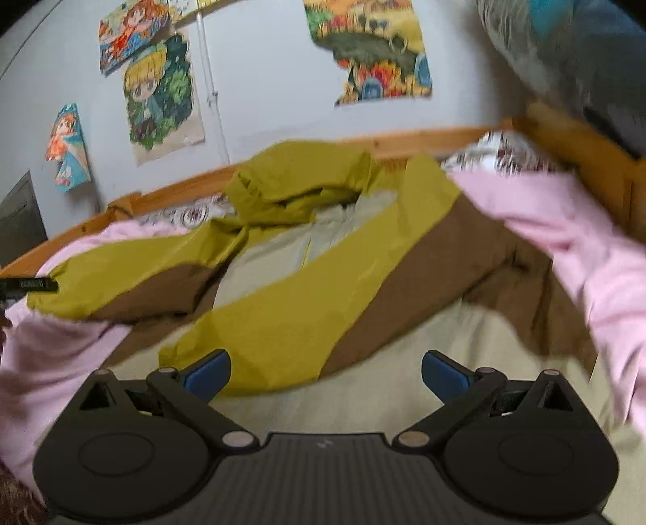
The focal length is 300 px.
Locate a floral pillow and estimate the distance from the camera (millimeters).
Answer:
(509, 156), 411 millimeters

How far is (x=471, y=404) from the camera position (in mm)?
66

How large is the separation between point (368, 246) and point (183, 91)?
26.46 inches

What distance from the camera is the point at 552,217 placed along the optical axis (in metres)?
0.319

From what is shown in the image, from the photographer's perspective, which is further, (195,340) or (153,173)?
(153,173)

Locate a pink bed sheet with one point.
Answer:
(586, 226)

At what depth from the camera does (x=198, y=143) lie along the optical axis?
2.270 feet

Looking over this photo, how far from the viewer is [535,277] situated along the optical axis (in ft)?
0.848

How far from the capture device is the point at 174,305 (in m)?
0.419

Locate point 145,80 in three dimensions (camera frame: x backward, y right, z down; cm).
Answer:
(-60.4, -52.1, -57.8)

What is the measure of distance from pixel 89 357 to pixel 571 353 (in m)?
0.564

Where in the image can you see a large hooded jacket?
[307,291]

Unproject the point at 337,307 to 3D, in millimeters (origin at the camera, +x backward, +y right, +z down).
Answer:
(-342, 13, 31)

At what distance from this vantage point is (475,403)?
6.7 centimetres

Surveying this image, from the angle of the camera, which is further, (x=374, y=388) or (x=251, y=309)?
(x=251, y=309)

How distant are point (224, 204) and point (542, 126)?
752mm

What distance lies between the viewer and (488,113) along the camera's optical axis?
0.569 meters

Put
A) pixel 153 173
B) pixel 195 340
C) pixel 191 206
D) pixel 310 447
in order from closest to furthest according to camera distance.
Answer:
pixel 310 447 < pixel 195 340 < pixel 191 206 < pixel 153 173

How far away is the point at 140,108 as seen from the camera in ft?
2.114

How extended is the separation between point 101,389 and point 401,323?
0.926ft
